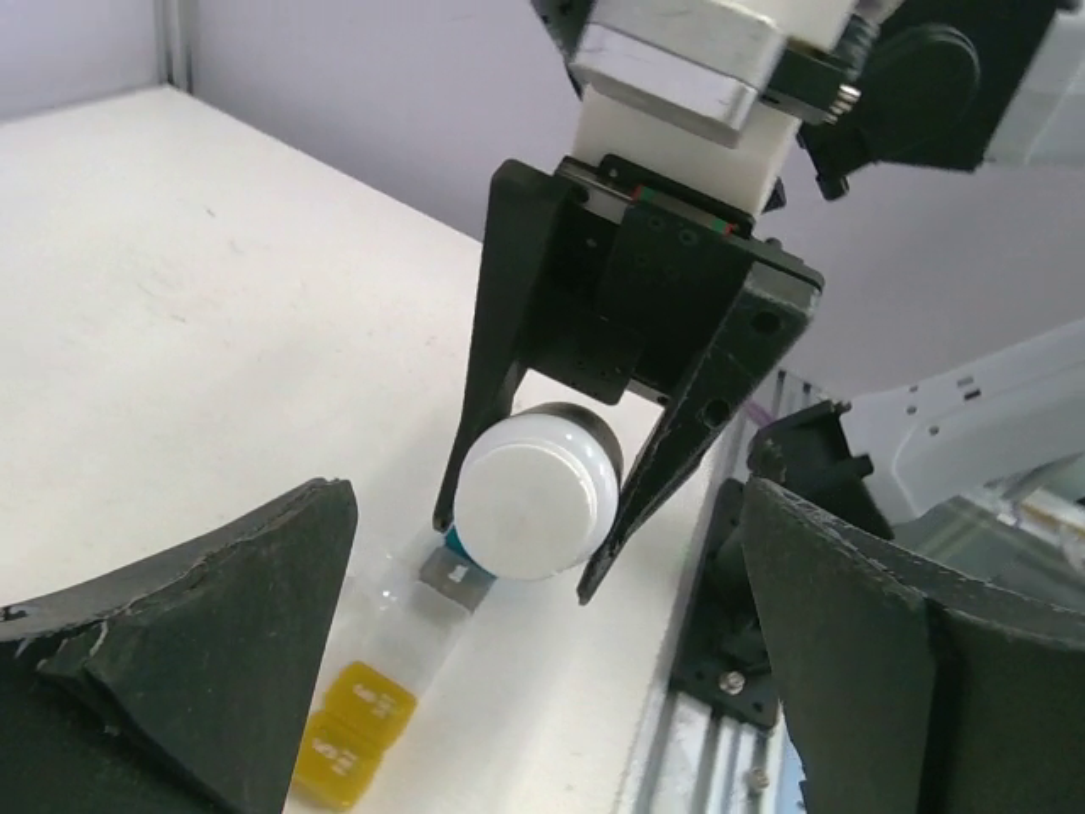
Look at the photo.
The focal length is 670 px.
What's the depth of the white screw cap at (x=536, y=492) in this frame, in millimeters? The white screw cap at (x=536, y=492) sits about 181 millimeters away.
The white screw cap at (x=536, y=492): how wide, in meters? Something like 0.047 meters.
